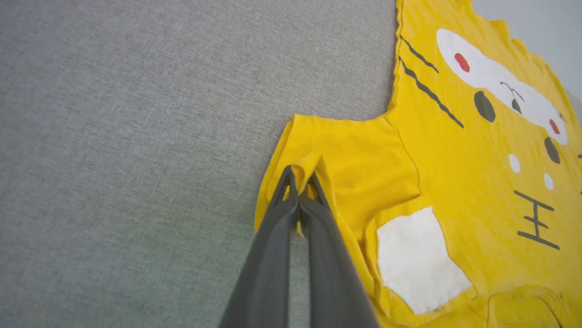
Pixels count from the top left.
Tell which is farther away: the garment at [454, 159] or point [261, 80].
The garment at [454, 159].

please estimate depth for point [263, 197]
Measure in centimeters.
Maybe 13.0 centimeters.

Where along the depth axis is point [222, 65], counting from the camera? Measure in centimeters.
About 14.7 centimeters.

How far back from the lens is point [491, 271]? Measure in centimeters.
Somewhere near 14.9 centimeters.

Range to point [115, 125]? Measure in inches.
4.8 inches.

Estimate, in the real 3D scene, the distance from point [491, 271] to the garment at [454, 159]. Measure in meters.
Straight line: 0.084 meters.

